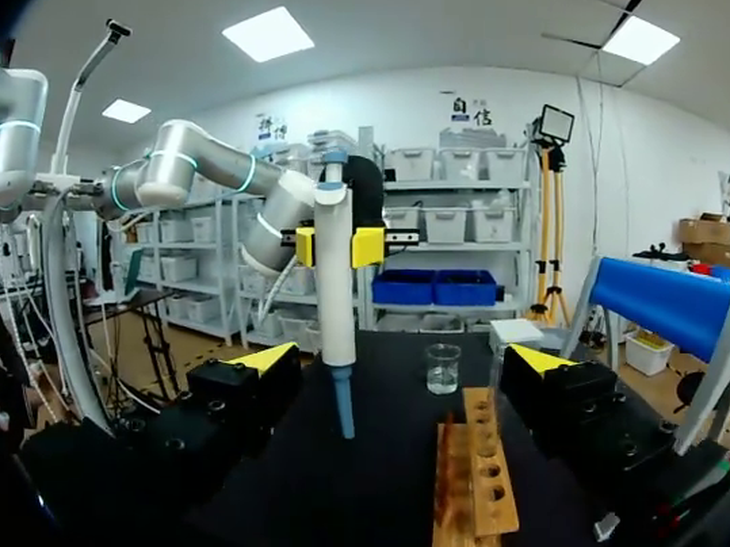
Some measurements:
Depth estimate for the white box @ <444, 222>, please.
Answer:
182.9 centimetres from the camera.
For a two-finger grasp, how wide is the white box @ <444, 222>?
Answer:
Close to 24.7 centimetres.
